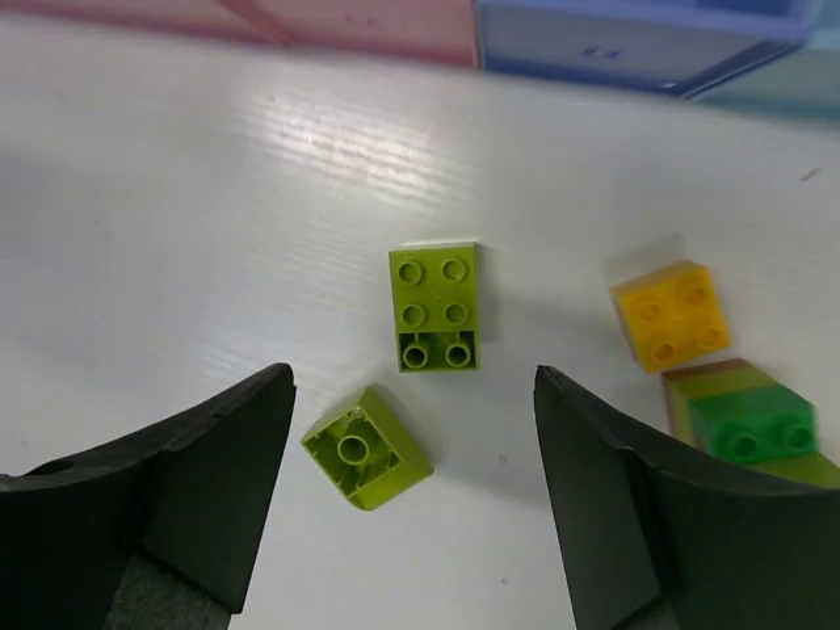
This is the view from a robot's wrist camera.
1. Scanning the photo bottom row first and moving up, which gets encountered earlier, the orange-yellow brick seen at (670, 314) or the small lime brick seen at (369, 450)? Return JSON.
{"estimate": "the small lime brick"}
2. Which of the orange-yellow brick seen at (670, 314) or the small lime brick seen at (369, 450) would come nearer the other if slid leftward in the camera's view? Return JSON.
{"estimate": "the orange-yellow brick"}
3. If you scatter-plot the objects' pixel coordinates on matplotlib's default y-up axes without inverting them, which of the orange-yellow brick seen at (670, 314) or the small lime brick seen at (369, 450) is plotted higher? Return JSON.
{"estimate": "the small lime brick"}
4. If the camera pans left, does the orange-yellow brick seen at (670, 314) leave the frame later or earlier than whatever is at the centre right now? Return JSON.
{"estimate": "earlier"}
